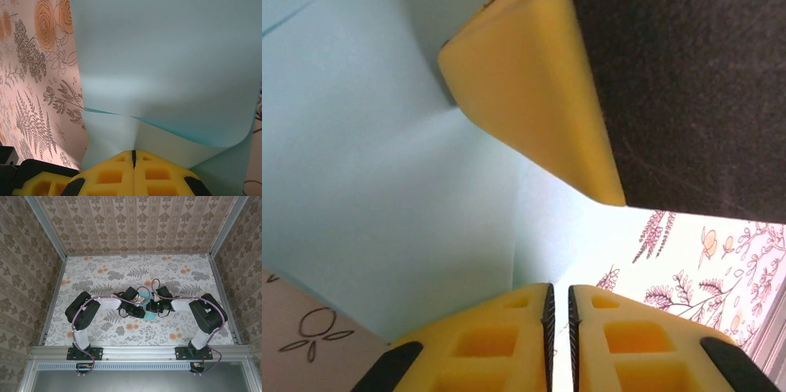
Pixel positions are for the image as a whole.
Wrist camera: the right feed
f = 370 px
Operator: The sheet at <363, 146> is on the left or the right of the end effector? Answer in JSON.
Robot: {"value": "left"}
